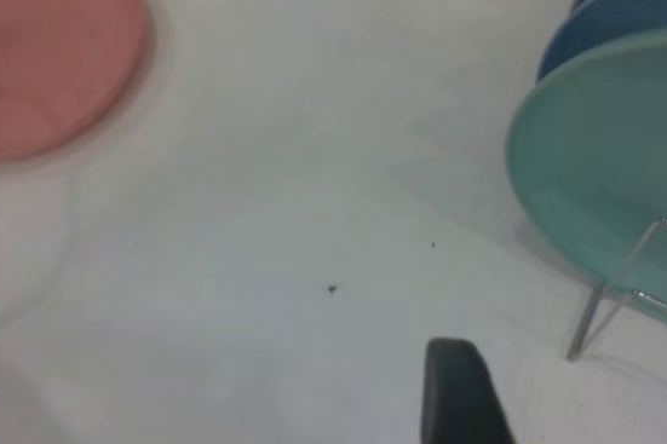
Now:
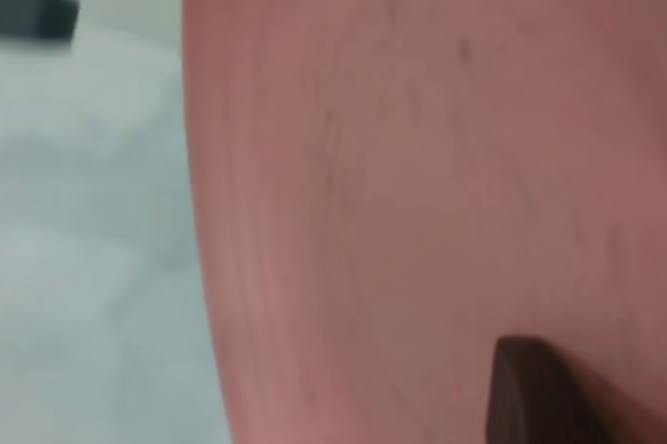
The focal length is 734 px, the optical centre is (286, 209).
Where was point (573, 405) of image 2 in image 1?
on the gripper
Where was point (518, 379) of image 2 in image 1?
on the gripper
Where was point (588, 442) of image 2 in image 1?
on the gripper
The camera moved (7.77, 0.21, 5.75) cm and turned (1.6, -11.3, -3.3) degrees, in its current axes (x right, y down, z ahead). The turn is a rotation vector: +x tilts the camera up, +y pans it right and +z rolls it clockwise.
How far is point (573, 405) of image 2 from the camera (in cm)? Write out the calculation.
Same point in image 1: it moves with the camera, so can't triangulate
Depth by eye ≈ 10.0 cm
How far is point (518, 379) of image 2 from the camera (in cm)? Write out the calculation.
Same point in image 1: it moves with the camera, so can't triangulate
Depth by eye ≈ 11.0 cm
